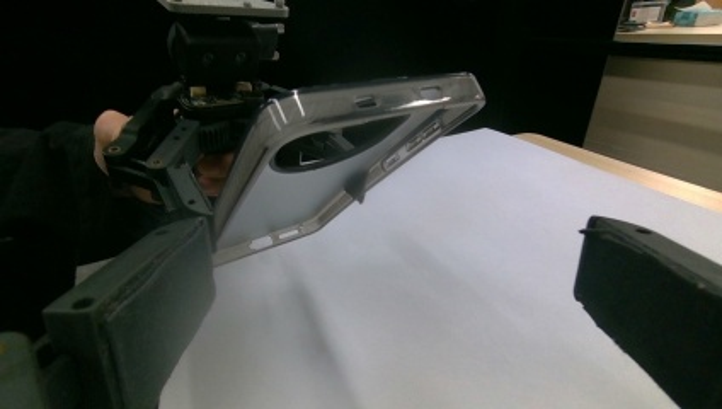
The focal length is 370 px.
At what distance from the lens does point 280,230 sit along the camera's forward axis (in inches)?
9.51

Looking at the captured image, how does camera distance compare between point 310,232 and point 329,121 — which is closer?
point 329,121

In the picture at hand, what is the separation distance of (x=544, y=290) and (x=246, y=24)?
270 mm

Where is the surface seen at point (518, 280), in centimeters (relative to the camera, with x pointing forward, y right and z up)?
(29.0, 12.4, -6.0)

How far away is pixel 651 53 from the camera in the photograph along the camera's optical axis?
99.3 centimetres

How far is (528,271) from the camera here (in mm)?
299

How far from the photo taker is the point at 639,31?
1400 millimetres

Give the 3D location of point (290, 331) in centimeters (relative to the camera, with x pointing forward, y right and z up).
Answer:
(25.9, -4.9, -8.9)

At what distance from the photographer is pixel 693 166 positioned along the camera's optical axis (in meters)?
1.280

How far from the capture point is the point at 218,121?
0.215 meters

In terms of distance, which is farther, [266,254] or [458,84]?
[266,254]

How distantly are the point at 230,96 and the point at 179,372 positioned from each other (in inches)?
6.94

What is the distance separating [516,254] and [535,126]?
4.177ft

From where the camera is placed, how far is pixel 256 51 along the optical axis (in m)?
0.207

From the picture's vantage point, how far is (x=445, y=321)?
0.257 metres

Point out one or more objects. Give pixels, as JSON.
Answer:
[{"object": "case", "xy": [341, 161]}]

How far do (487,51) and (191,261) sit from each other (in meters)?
1.658
